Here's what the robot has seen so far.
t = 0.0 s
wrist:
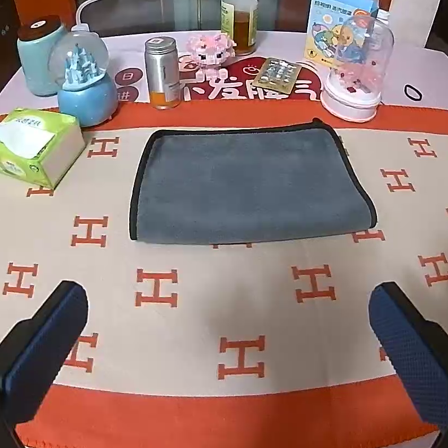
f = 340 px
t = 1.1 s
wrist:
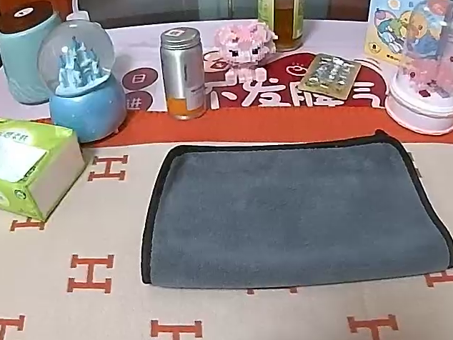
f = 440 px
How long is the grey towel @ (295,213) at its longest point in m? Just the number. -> 0.297
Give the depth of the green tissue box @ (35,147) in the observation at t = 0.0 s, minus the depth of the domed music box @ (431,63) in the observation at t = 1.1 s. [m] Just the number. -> -0.093
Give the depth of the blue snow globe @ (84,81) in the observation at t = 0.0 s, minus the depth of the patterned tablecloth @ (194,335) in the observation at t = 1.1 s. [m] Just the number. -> 0.100
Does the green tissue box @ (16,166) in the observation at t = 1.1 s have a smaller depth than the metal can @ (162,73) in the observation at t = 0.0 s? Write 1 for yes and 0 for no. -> 1
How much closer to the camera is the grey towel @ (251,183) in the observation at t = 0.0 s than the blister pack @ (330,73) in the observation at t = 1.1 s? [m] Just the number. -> 0.196
